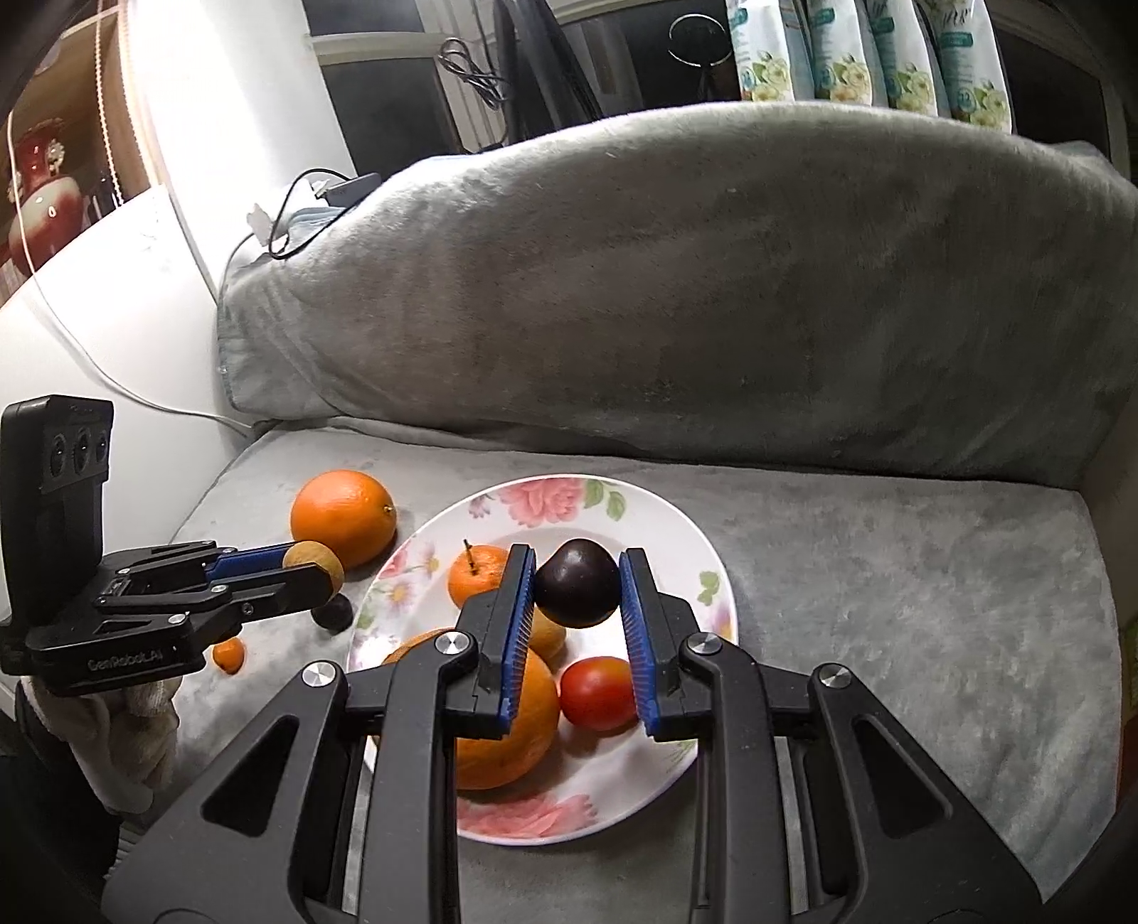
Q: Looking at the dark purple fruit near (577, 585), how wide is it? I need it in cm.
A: Probably around 2.4 cm.
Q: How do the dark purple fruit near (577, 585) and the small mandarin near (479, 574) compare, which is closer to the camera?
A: The dark purple fruit, it seems.
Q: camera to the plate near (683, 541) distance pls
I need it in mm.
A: That's 185 mm.
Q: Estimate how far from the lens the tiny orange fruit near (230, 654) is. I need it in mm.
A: About 209 mm from the camera.
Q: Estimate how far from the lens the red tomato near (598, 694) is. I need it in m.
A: Depth: 0.141 m.
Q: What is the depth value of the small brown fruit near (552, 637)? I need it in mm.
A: Somewhere near 177 mm.
